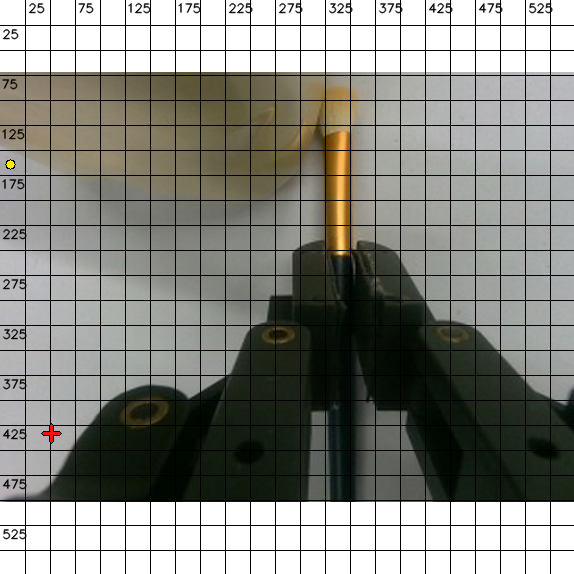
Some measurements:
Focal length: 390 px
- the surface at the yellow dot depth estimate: 5.3 in
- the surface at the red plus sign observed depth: 4.8 in
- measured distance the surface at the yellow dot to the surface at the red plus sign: 3.5 in
